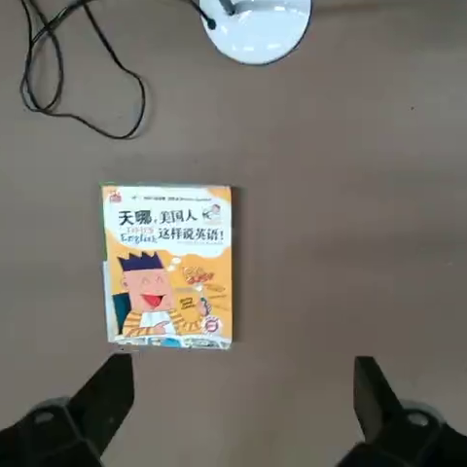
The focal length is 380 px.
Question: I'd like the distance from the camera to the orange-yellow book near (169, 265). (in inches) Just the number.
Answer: 20.9

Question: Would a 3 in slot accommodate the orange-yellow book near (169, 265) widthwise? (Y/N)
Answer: N

